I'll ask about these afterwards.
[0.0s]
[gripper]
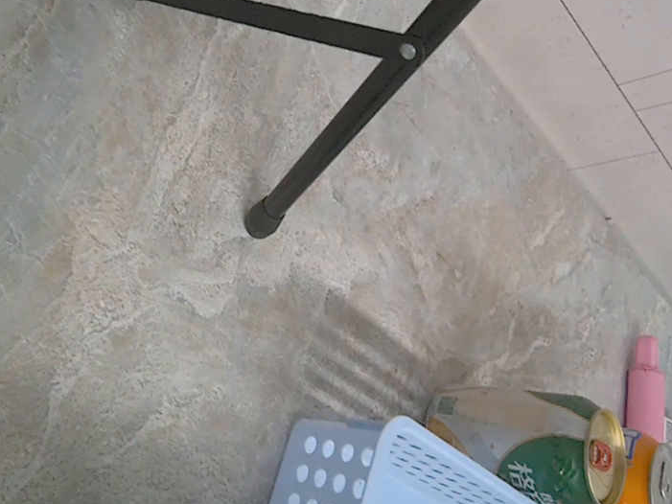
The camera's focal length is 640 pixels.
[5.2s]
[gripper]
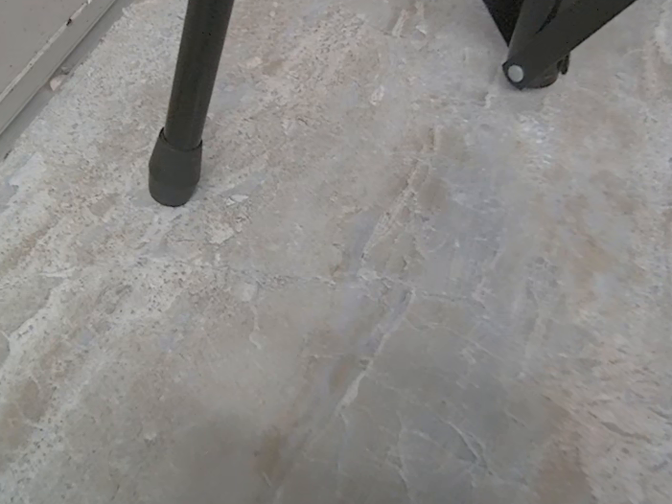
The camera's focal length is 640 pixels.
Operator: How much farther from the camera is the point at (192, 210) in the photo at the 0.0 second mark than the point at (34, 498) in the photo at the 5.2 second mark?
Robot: 169 millimeters
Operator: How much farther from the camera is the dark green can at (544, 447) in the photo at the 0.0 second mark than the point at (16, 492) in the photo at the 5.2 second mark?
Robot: 233 millimeters
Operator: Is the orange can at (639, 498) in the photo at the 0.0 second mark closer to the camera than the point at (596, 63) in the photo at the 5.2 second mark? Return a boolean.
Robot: False
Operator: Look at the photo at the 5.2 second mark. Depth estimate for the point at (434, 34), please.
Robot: 274 millimeters
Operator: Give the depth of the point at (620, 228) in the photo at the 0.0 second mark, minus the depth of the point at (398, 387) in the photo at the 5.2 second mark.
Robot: 558 millimeters
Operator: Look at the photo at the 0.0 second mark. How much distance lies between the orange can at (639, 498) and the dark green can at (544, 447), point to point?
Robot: 100 millimeters
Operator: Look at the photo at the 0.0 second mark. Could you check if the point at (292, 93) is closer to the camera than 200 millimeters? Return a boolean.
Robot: False
